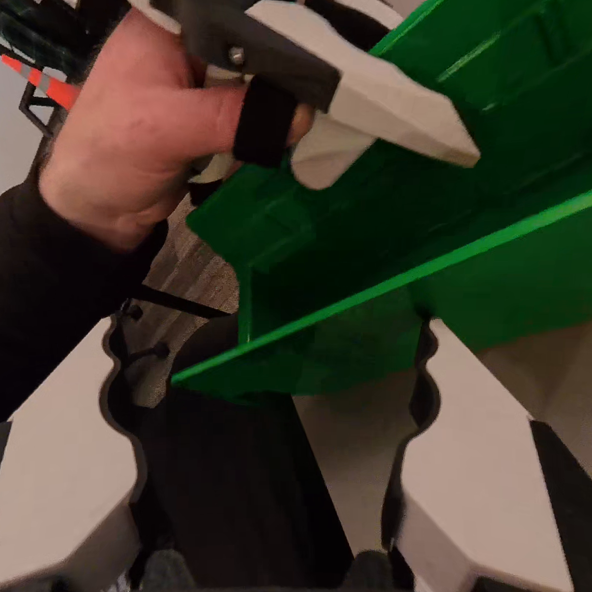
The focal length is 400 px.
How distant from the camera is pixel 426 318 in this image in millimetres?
147

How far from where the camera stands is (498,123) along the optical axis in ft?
0.601

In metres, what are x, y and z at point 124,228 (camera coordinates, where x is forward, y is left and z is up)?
(0.221, 0.096, 0.036)

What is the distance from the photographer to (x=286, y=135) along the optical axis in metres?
0.174

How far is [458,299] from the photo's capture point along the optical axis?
0.136m

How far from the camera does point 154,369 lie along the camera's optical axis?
5.802ft

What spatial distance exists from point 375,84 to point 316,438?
0.196m

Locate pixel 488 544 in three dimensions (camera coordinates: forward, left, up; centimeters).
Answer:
(6.0, -3.0, -3.9)

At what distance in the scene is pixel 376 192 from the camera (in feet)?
0.698

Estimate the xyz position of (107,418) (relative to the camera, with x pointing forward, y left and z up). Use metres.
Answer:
(0.079, 0.041, -0.027)

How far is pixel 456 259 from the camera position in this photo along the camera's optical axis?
0.376ft

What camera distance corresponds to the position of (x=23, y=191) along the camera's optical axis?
21.7cm

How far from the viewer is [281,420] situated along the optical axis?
292mm

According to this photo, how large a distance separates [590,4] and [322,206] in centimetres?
11.7

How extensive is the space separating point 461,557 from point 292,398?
23.7 cm
